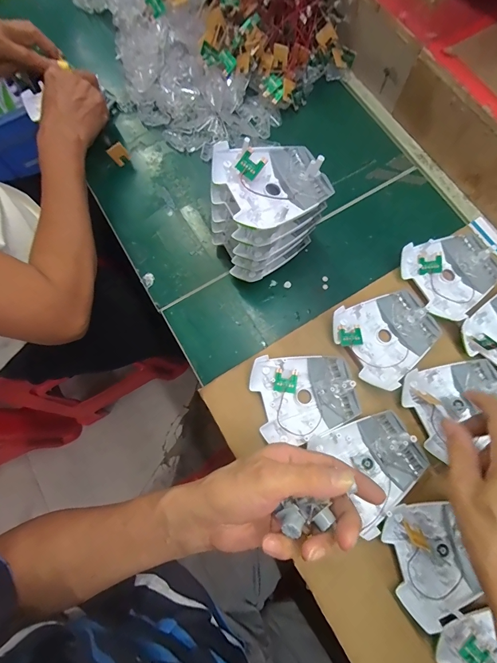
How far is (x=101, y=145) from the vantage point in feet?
1.47

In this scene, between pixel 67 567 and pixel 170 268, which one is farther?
pixel 170 268

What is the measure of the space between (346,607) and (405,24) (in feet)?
2.14

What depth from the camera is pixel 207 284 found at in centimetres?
42.4

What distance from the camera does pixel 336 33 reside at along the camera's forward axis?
1.517 feet

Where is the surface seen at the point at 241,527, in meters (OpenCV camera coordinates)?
(-0.005, 0.156, 0.265)

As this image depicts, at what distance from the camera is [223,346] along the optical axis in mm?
402

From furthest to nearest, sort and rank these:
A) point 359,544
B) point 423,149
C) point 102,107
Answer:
point 423,149 > point 102,107 > point 359,544

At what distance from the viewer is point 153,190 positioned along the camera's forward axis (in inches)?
17.95

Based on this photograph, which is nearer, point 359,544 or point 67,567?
point 67,567

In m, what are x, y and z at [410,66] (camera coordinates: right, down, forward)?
(0.204, -0.333, 0.418)

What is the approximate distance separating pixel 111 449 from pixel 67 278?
0.94 metres

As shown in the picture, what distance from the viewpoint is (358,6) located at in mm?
435

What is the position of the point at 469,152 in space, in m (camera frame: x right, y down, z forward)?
(0.272, -0.221, 0.411)

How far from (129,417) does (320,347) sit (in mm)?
906

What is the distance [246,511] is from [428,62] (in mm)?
523

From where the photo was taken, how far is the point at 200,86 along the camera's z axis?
0.47 meters

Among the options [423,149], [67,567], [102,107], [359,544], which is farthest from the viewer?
[423,149]

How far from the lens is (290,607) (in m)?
0.50

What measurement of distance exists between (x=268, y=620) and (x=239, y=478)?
37.6 centimetres

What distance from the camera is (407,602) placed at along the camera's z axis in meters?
0.31

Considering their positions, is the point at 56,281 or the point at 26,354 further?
the point at 26,354

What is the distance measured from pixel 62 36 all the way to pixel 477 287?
856 millimetres
